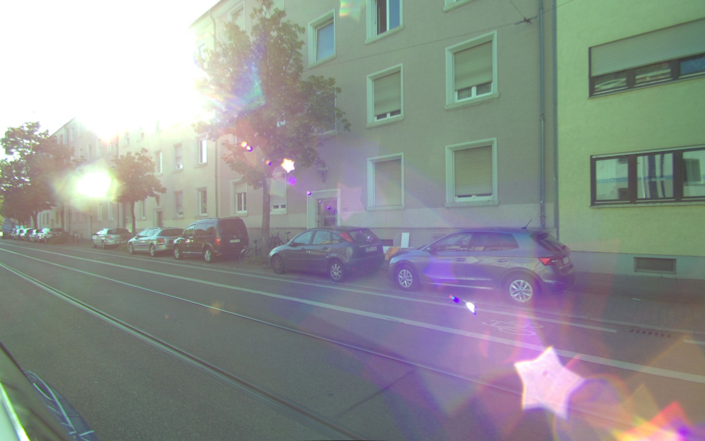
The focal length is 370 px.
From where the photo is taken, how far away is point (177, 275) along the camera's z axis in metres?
11.8

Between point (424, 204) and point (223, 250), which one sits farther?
point (223, 250)

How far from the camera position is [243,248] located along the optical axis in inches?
537

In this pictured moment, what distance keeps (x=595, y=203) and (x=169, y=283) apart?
1129cm

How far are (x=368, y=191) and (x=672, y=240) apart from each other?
8915 millimetres

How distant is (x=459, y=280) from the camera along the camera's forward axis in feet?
25.3

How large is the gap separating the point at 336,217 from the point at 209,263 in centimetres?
551

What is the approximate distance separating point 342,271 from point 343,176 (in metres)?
6.03

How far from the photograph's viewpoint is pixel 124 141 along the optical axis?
32.3 meters

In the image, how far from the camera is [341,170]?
1506 centimetres

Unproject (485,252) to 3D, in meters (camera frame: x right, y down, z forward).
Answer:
(2.80, 0.65, 7.40)

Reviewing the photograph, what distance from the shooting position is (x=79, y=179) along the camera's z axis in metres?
36.0

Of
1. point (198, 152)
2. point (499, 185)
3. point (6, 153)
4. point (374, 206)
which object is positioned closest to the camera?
point (499, 185)

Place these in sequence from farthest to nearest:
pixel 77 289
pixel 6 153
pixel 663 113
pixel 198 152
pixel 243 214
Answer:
pixel 6 153 > pixel 198 152 > pixel 243 214 > pixel 77 289 > pixel 663 113

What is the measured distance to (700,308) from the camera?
6.55 metres

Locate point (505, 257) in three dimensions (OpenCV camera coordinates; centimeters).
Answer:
(311, 72, 717)

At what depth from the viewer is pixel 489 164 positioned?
11267mm

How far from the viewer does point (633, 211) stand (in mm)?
8794

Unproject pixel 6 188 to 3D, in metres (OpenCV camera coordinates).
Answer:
(-40.04, -3.49, 43.04)

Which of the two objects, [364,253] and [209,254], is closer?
[364,253]

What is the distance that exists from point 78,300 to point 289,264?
17.4 feet

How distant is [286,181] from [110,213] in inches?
1049

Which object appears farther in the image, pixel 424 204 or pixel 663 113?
pixel 424 204
